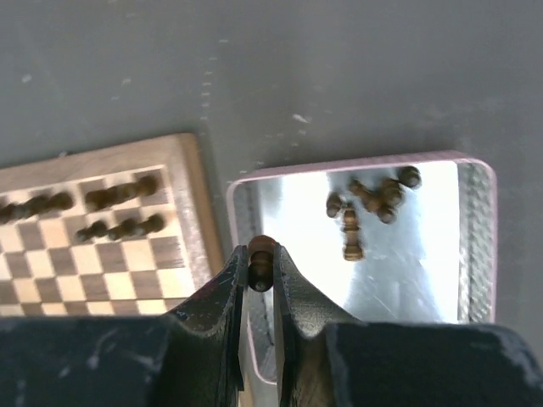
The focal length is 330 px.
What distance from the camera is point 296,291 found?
9.3 cm

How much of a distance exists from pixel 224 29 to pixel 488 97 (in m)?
0.20

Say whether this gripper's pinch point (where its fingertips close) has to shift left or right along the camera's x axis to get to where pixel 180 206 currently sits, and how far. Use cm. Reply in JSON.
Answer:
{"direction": "left", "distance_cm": 7.3}

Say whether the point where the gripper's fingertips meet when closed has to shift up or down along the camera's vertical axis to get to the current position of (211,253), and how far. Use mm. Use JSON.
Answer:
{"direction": "down", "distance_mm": 22}

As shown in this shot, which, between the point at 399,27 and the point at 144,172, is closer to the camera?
the point at 399,27

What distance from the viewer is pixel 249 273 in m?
0.14

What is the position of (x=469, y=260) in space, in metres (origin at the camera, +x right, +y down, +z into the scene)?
(0.152, 0.042, 0.253)

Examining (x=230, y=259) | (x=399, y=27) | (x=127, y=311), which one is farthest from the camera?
(x=127, y=311)

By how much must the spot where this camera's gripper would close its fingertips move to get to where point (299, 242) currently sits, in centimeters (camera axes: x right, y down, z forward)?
(2.8, 1.1, 13.8)

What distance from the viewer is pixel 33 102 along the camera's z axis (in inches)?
12.81

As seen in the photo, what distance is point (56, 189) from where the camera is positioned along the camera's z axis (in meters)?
0.31

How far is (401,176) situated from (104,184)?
24.9cm

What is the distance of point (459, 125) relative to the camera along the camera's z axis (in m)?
0.24

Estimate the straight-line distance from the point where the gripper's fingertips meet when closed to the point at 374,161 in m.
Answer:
0.13

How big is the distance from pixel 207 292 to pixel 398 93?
21.5 centimetres

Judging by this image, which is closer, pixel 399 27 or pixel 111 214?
pixel 399 27

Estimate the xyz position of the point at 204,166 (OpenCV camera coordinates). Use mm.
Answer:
(-60, -35, 294)

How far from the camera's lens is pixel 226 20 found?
0.26 m

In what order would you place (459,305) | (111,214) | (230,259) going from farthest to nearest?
1. (111,214)
2. (459,305)
3. (230,259)

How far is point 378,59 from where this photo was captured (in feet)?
0.79

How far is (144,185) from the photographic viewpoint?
0.28m

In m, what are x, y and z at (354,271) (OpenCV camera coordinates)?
(0.070, 0.055, 0.280)

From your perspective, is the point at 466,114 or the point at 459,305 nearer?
the point at 466,114

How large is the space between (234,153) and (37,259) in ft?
0.78

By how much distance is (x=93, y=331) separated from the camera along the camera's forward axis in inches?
1.32

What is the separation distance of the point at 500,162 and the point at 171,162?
249 millimetres
